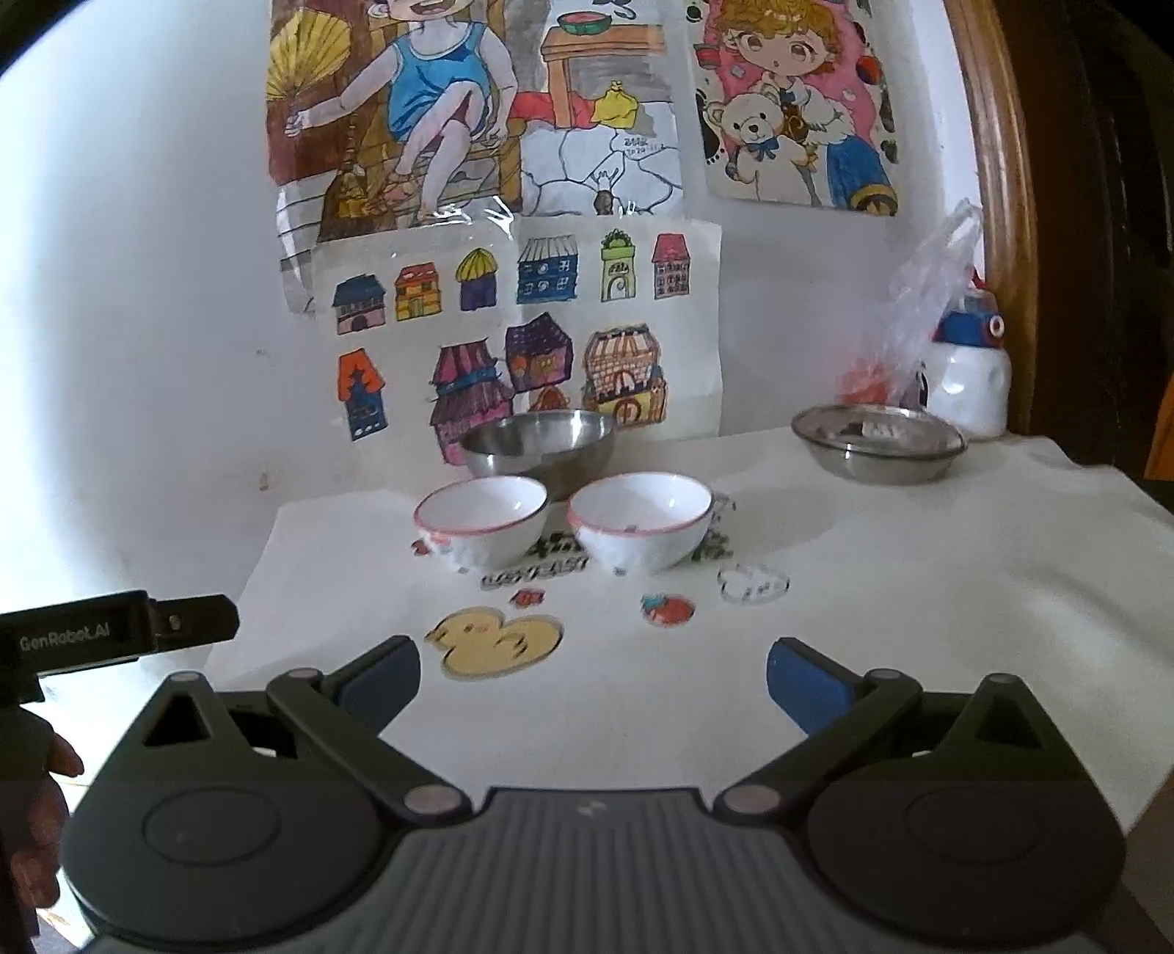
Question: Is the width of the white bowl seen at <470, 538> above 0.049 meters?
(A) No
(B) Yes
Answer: (B) Yes

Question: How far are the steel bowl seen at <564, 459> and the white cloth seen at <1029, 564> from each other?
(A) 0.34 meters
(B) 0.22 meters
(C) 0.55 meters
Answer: (A) 0.34 meters

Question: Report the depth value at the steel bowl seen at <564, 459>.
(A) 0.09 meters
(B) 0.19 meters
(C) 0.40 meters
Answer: (C) 0.40 meters

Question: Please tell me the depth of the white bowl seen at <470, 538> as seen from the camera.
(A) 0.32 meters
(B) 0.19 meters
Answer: (A) 0.32 meters

